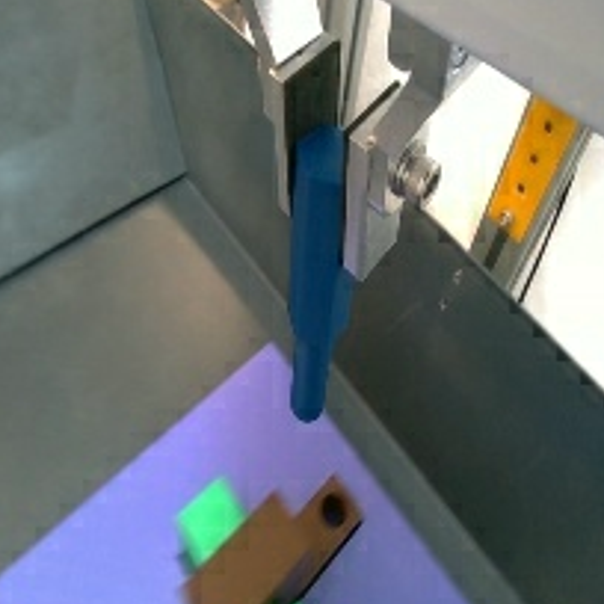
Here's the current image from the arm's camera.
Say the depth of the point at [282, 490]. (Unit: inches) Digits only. 13.0
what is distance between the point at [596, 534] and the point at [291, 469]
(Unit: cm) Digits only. 21.4
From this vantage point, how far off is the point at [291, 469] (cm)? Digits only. 33.9
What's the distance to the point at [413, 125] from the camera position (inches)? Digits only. 4.5
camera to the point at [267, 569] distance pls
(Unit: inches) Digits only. 9.0
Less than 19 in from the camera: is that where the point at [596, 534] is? Yes
